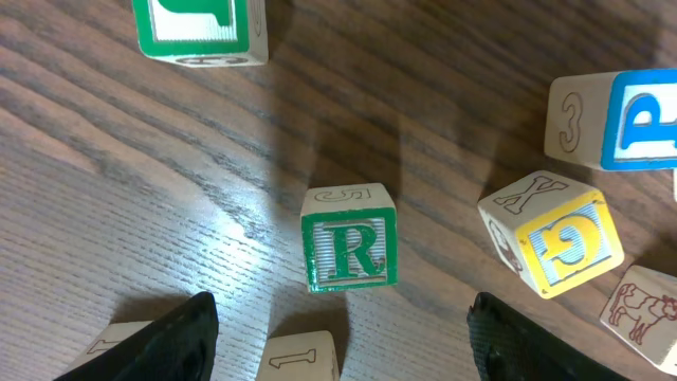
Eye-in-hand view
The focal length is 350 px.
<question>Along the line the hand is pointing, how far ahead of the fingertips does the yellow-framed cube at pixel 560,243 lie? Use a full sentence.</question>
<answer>Depth-wise, along the approach, the yellow-framed cube at pixel 560,243 lies in front of the fingers by 0.9 in.</answer>
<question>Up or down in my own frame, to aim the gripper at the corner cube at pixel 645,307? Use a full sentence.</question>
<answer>To aim directly at the corner cube at pixel 645,307, the end effector must shift, in its own frame, down.</answer>
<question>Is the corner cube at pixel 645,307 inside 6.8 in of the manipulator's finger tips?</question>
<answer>Yes</answer>
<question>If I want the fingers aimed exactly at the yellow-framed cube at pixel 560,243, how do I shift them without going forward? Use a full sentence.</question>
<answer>For a straight-on approach to the yellow-framed cube at pixel 560,243, shift the end effector 2.8 in right and 0.3 in up.</answer>
